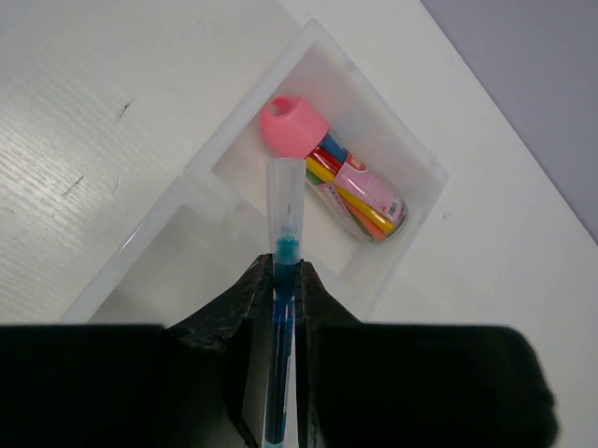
Input: Does the camera see pixel (427, 296) at a greater distance than pixel (545, 142)?
Output: no
Input: Which is closer: pixel (26, 147), pixel (560, 377)?
Output: pixel (26, 147)
Input: What's the depth to pixel (533, 78)?
Output: 364 mm
